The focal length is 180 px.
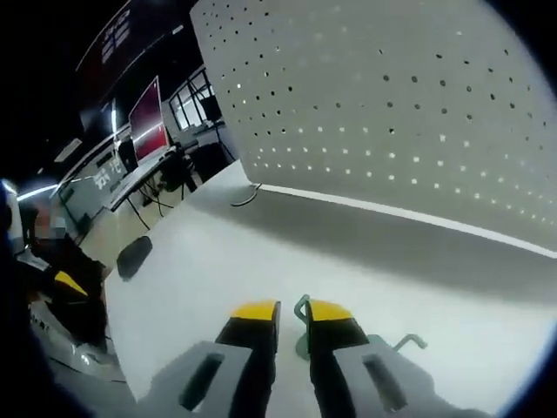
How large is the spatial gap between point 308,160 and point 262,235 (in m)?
0.111

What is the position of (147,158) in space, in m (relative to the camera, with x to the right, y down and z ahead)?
(-0.524, -0.205, 0.503)

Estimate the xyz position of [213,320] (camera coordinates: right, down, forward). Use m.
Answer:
(-0.076, 0.105, 0.150)

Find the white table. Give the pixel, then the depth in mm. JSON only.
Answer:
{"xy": [200, 252], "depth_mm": 236}

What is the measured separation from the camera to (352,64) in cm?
11.7

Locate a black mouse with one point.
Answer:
[132, 256]

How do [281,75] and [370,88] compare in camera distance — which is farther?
[281,75]

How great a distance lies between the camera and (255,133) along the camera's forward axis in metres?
0.245

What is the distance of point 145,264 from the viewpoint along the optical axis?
0.243m

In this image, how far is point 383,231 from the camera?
0.185 m

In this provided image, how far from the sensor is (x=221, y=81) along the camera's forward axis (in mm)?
204

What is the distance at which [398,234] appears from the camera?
175 mm

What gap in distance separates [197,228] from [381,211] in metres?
0.281

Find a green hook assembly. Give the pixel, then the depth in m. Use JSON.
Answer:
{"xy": [301, 335], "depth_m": 0.125}

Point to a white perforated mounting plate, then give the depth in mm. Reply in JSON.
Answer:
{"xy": [392, 104], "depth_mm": 124}

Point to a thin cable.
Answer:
(251, 198)

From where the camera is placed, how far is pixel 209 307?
163 millimetres

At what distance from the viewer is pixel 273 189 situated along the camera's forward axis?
1.021ft

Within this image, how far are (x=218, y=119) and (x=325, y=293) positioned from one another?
2.913 m

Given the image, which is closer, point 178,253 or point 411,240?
point 411,240

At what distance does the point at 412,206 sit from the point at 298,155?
15.5 centimetres

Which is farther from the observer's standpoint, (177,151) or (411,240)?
(177,151)
